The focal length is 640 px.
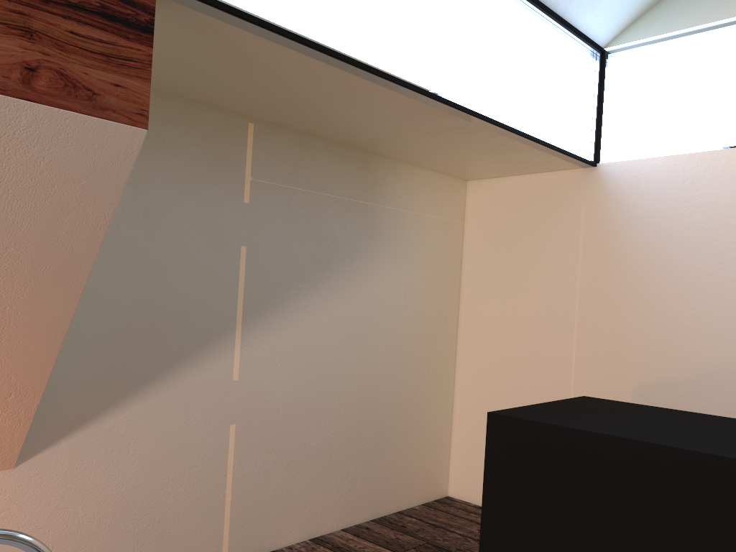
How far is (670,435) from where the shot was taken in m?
2.09

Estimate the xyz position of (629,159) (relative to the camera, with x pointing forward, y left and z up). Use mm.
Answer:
(3193, -1310, 710)

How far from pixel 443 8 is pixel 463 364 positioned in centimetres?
205

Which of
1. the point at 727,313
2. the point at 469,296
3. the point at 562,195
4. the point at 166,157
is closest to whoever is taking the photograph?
the point at 166,157

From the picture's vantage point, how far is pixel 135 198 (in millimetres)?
2354

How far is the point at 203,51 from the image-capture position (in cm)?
199

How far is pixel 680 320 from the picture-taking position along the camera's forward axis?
9.73 feet

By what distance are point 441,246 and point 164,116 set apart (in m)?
1.78

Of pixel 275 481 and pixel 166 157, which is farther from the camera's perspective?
pixel 275 481

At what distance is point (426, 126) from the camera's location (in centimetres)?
270

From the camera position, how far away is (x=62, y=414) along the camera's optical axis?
7.24ft

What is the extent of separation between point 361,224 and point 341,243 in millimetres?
167

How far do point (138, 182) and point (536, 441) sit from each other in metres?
1.72

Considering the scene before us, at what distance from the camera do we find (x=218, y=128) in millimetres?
2607

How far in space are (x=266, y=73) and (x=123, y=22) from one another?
0.70 m

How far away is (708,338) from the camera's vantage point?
9.45 ft

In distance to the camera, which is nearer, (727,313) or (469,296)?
(727,313)

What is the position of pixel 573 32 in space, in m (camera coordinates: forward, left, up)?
(3.11, -1.01, 1.31)

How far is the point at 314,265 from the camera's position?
118 inches

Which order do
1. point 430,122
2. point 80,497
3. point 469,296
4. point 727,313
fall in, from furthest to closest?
1. point 469,296
2. point 727,313
3. point 430,122
4. point 80,497

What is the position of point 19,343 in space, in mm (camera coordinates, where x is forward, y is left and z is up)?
(1761, 963, -115)

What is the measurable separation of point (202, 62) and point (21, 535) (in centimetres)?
160
